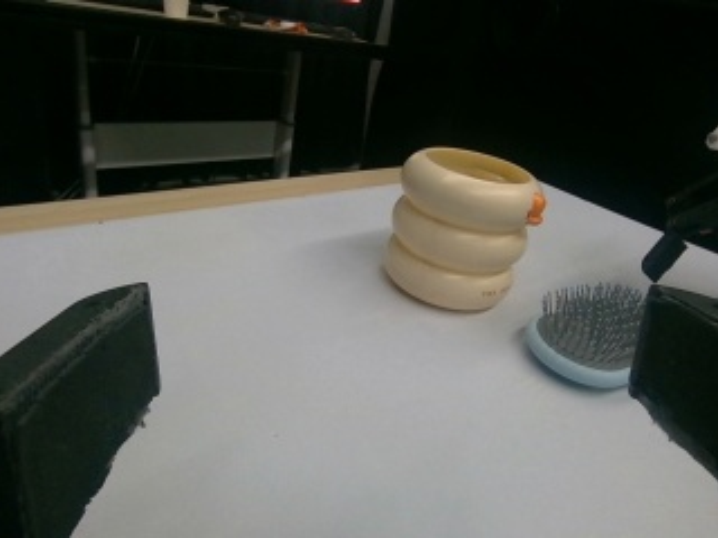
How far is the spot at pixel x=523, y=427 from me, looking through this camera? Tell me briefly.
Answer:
Maybe 10.8 inches.
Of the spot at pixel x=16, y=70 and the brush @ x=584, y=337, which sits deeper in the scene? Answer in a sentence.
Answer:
The spot at pixel x=16, y=70 lies farther out.
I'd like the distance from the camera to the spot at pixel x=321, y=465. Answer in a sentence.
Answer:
It's about 8.9 inches away.
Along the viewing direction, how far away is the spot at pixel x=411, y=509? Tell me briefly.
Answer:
About 8.5 inches.
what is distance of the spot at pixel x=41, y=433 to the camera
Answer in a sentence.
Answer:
It's roughly 2.3 inches from the lens.
